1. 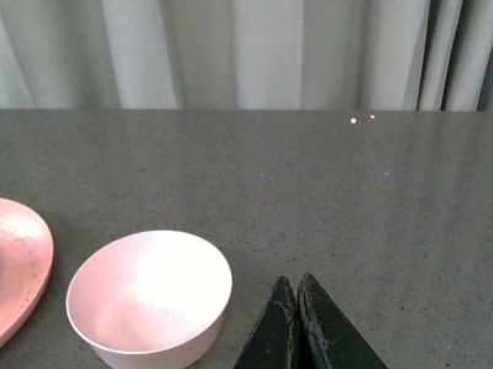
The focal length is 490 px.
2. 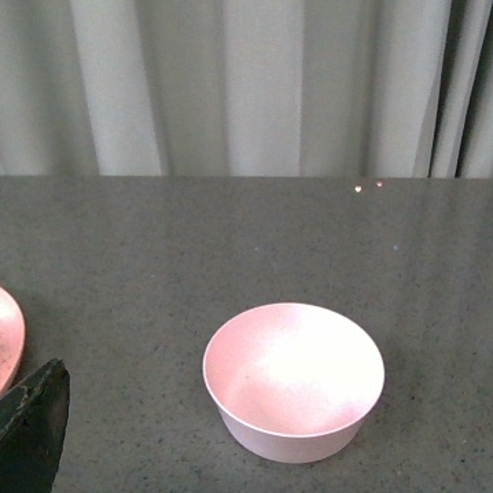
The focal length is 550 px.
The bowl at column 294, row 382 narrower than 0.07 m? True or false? False
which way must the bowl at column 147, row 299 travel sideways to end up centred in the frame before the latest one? Right
